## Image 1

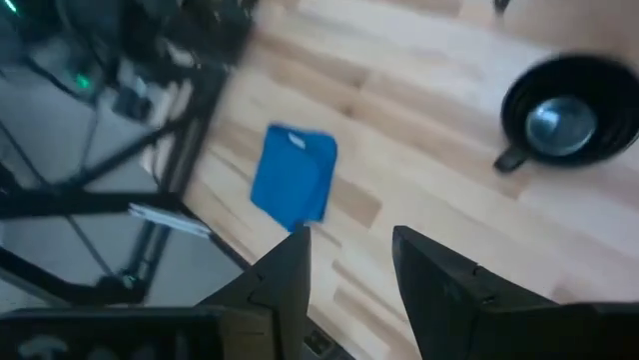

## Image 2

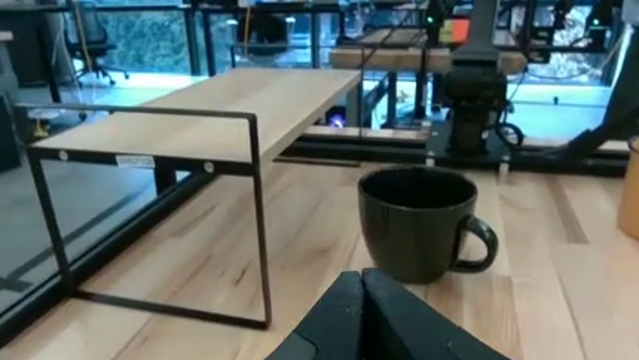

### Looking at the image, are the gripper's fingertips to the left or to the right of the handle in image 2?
Left

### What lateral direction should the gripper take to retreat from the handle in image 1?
Left

